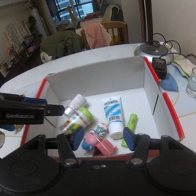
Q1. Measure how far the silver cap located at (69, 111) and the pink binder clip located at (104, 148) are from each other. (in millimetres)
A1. 134 millimetres.

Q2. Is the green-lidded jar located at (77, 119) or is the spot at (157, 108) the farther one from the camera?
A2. The green-lidded jar located at (77, 119).

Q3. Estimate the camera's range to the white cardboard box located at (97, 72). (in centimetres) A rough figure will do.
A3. 29 centimetres.

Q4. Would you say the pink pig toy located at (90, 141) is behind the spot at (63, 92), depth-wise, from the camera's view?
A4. Nope.

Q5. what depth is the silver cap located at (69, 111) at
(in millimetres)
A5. 290 millimetres.

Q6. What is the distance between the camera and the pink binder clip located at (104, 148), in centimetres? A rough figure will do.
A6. 22 centimetres.

